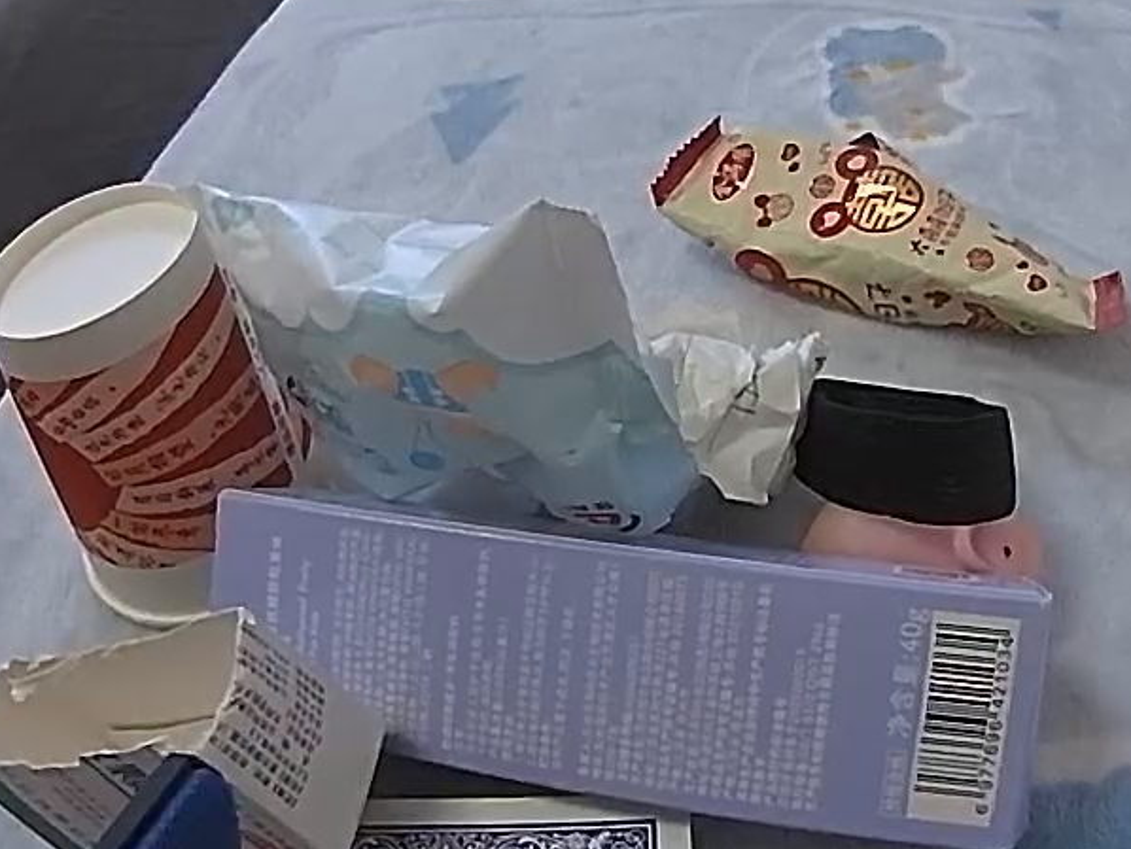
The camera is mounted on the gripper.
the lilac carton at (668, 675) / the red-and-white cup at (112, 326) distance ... 12.4cm
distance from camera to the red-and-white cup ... 20.1cm
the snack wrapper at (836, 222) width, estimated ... 4.0cm
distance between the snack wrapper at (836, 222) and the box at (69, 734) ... 21.6cm
